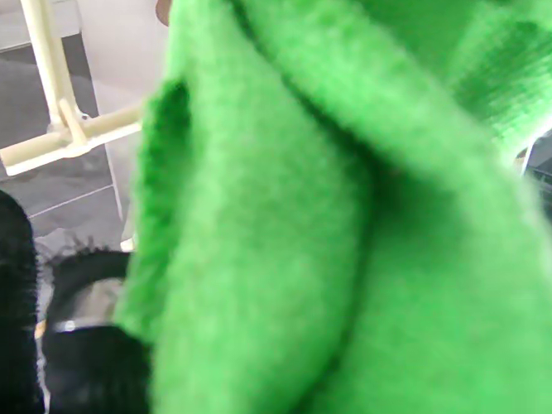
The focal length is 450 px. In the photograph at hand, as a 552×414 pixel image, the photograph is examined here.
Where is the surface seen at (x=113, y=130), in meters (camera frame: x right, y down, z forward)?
(-0.098, -0.046, 0.263)

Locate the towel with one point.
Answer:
[354, 250]

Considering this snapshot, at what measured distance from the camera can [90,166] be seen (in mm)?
504

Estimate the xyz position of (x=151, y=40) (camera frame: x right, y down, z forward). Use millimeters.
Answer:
(-142, -189, 506)

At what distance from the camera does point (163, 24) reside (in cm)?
50.7

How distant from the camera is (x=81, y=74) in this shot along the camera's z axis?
1.531ft

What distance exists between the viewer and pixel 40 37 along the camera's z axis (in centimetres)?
23.4

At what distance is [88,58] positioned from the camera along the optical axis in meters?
0.468

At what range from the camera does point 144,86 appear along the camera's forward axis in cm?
51.7

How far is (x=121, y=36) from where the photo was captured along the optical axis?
483mm

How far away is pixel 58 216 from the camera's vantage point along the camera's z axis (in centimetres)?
49.6
